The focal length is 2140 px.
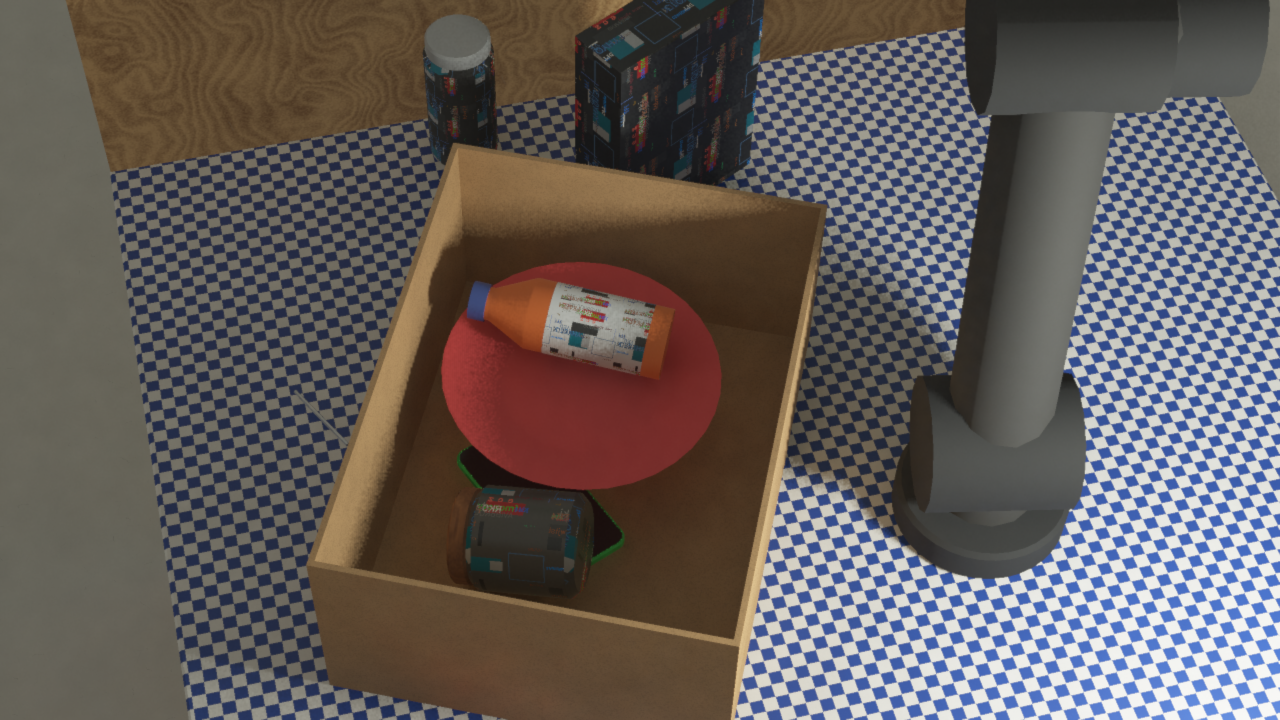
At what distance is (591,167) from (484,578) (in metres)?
0.336

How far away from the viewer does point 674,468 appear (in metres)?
1.713

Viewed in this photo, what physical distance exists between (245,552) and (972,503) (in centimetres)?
56.0

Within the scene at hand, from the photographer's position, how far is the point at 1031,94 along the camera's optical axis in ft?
4.414

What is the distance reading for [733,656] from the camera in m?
1.438

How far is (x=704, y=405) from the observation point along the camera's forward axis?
165.0 centimetres

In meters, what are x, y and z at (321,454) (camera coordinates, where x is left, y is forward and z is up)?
(0.256, 1.717, -0.076)

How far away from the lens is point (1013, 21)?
1.322m

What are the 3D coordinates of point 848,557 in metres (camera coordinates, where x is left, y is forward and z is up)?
(-0.163, 1.669, -0.154)

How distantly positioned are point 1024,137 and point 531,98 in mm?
847

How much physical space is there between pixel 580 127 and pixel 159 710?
109.7 centimetres

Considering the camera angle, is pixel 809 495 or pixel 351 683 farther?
pixel 809 495

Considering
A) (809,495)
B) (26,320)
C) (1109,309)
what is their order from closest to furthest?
1. (809,495)
2. (1109,309)
3. (26,320)

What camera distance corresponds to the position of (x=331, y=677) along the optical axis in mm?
1582

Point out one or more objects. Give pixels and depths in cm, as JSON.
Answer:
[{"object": "bottle", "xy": [578, 324], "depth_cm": 163.8}, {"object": "jar", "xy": [459, 85], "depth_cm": 181.3}]

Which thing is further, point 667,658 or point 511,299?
point 511,299

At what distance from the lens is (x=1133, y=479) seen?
5.641 feet

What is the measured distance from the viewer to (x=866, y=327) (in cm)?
180.7
